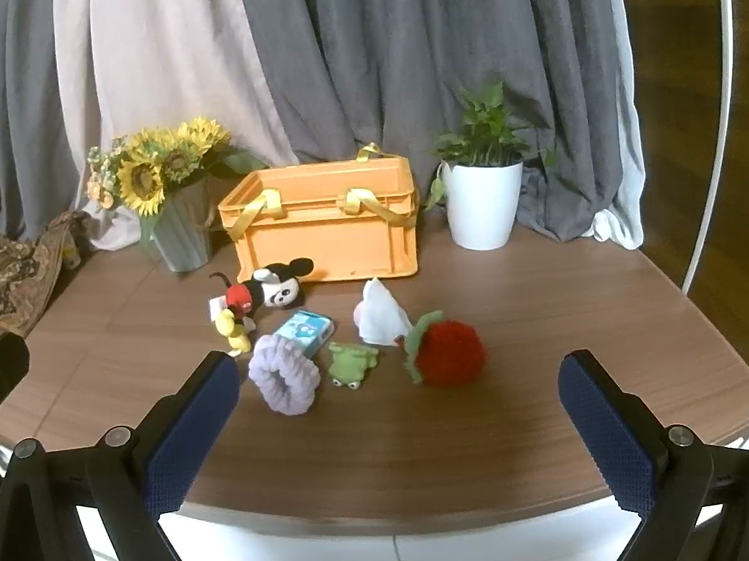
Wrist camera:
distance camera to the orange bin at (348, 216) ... 52 cm.
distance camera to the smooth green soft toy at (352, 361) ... 38 cm.
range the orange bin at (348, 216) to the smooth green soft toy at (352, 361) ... 21 cm.
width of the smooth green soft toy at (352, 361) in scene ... 5 cm.
